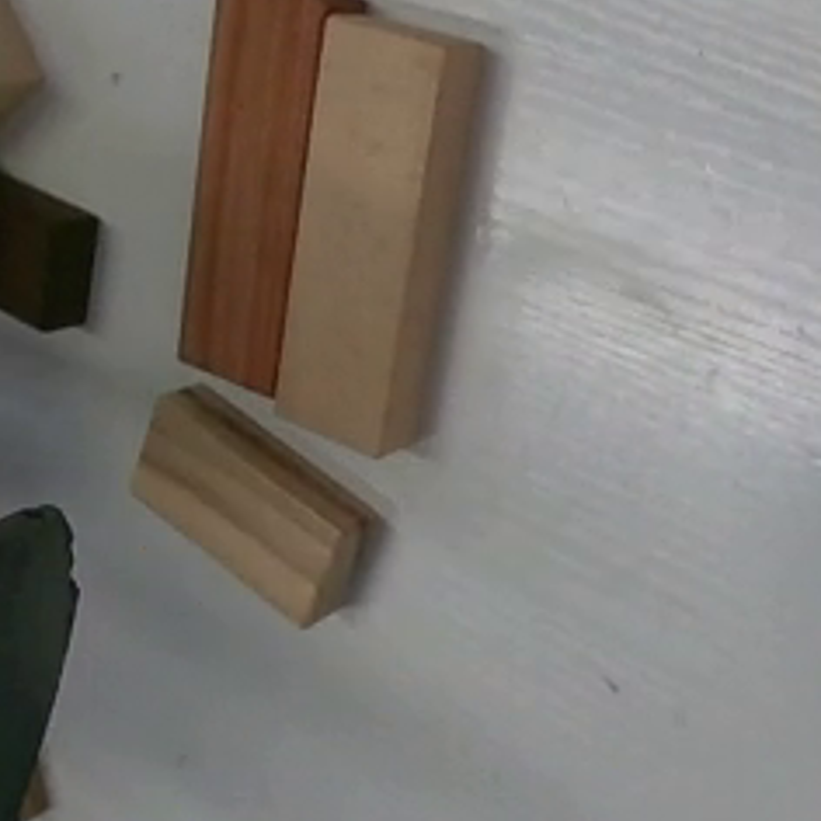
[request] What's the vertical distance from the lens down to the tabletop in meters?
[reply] 0.244
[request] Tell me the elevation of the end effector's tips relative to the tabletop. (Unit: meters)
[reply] 0.125
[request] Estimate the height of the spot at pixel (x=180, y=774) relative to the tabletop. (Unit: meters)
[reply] 0.000
